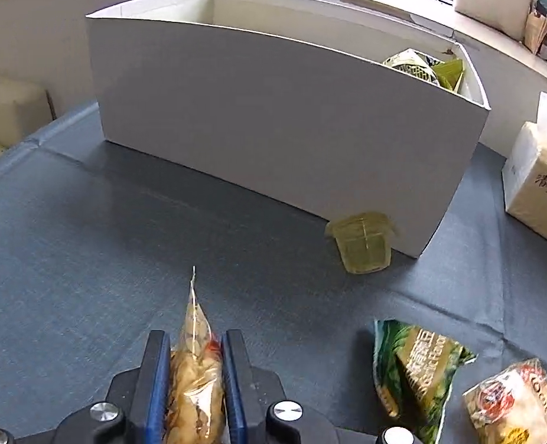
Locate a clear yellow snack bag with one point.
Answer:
[189,422]

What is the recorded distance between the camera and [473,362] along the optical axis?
0.195 meters

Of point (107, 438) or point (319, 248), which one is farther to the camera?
point (319, 248)

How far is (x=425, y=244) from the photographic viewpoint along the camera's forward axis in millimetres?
239

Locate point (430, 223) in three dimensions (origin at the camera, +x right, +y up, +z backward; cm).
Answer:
(10.6, 0.1, -22.7)

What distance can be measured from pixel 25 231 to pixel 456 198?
366 millimetres

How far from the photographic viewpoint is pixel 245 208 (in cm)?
25.9

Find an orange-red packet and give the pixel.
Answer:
(517,422)

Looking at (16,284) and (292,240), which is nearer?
(16,284)

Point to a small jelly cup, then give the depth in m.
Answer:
(360, 245), 0.226 m

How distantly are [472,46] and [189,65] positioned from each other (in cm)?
34.1

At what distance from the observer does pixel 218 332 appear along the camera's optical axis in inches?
7.36

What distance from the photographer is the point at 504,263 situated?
0.264 meters

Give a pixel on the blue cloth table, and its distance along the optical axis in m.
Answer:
(56, 289), 0.186 m

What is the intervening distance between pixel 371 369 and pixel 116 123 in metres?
0.270

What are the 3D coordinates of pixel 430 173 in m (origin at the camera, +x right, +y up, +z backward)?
(0.097, 0.030, -0.207)

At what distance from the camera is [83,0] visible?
498 mm

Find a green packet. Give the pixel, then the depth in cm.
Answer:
(413, 375), 15.1 cm

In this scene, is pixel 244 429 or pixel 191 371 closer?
pixel 244 429

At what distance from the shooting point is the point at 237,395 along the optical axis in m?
0.084

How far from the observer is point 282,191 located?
0.862 feet

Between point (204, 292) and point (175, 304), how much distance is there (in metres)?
0.019
